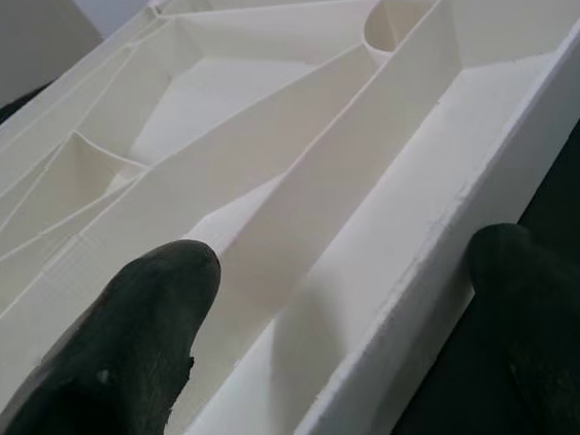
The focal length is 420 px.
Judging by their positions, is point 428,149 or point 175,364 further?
point 428,149

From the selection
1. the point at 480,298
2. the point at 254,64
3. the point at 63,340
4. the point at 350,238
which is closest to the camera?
the point at 63,340

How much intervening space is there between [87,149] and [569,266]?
0.736 feet

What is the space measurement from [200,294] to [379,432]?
4.9cm

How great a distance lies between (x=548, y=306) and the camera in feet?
0.223

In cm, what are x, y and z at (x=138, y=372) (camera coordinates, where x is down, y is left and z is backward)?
(2.3, 2.2, -6.2)

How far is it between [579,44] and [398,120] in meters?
0.059

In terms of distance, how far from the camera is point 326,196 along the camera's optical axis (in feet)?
0.431

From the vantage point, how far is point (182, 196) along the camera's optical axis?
0.161m

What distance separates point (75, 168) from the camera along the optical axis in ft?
0.720

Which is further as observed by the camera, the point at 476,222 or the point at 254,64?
the point at 254,64

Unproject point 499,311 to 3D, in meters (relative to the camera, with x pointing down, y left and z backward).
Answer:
(0.018, -0.041, -0.080)

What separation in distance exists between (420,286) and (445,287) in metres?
0.012

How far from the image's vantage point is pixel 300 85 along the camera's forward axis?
156mm

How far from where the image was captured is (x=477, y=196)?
0.283ft

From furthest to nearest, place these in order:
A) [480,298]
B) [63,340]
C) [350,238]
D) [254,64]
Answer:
[254,64] > [350,238] > [480,298] > [63,340]

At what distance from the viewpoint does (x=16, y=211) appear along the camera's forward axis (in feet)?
0.638

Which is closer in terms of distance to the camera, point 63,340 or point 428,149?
point 63,340

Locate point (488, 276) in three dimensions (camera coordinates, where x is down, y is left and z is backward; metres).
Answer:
(0.012, -0.040, -0.083)

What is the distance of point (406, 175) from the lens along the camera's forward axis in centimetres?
14.5

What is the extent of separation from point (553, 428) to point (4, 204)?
0.228 meters

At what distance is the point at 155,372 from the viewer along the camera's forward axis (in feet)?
0.221

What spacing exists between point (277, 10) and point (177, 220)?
0.120m
